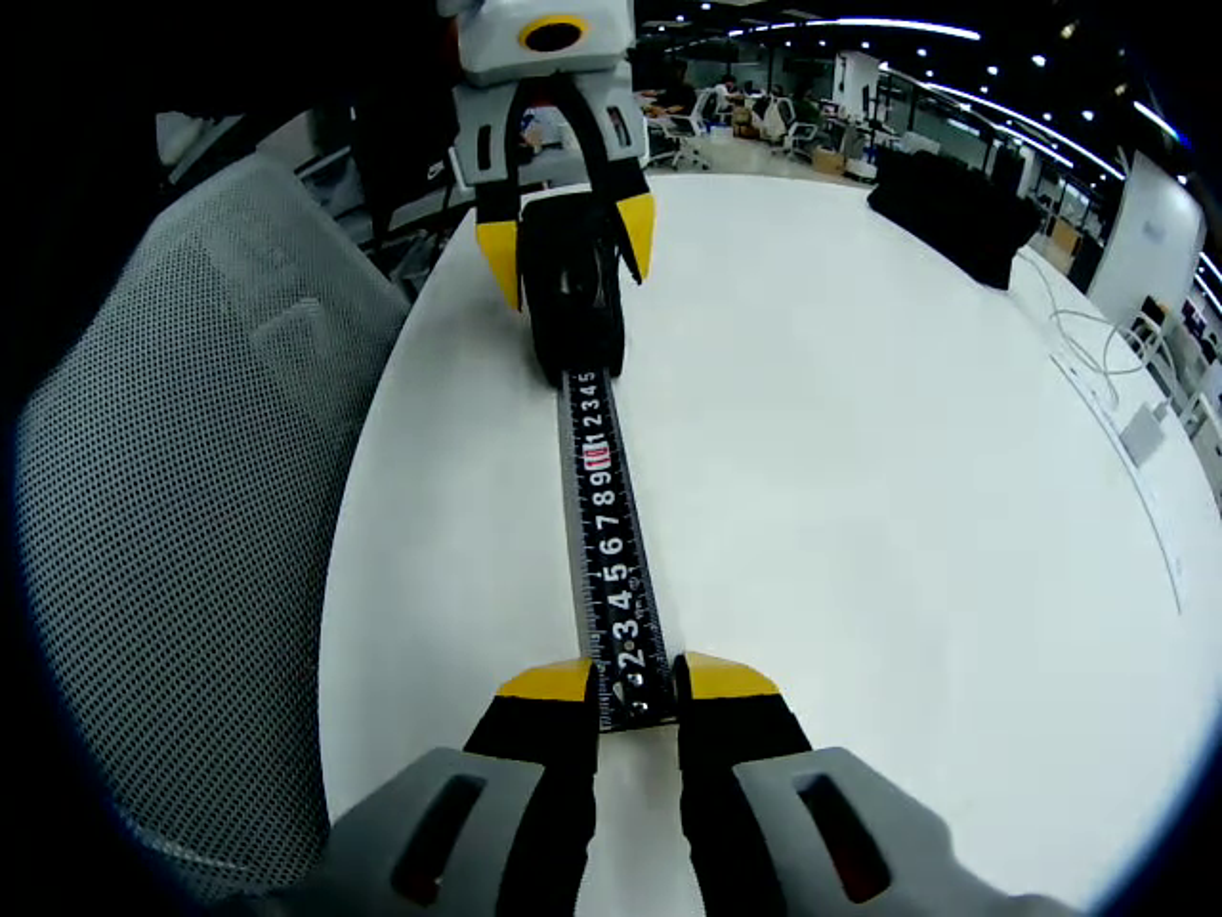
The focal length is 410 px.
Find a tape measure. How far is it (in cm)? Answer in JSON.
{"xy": [613, 587], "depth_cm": 13.0}
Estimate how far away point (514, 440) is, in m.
0.187
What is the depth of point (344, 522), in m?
0.165
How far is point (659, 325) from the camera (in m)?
0.232
